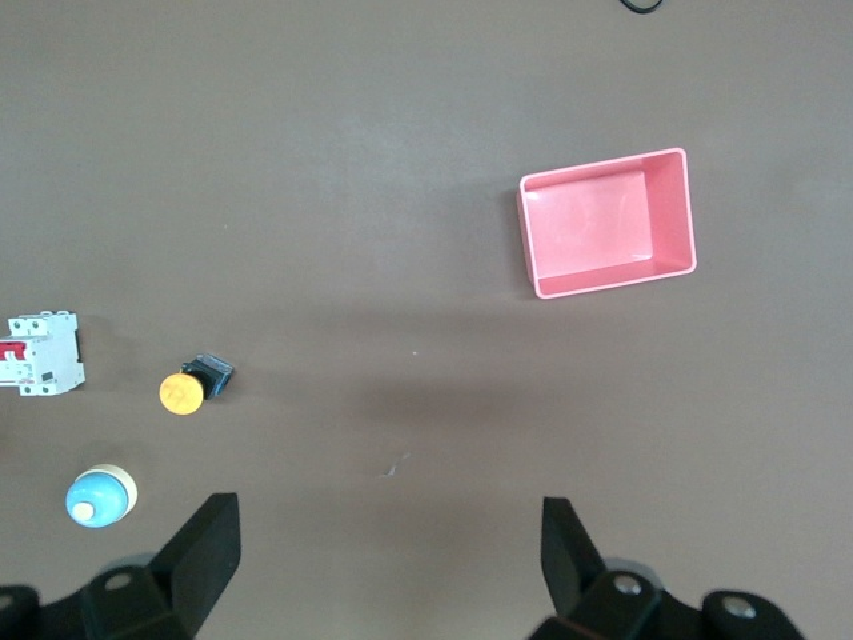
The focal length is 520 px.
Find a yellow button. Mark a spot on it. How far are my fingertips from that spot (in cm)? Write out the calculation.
Where the fingertips would meet: at (395, 509), depth ~ 16.4 cm
Yellow button: at (181, 392), depth ~ 46.8 cm
Ahead = object depth - fingertip depth = 46.8 - 16.4 = 30.4 cm
Right of the fingertips ~ -21.5 cm
Down from the fingertips ~ 0.5 cm
Straight-line distance = sqrt(ahead**2 + right**2 + down**2) = sqrt(30.4**2 + (-21.5)**2 + 0.5**2) = 37.2 cm
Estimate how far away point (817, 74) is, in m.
0.49
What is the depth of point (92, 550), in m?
0.58
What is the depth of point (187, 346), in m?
0.54
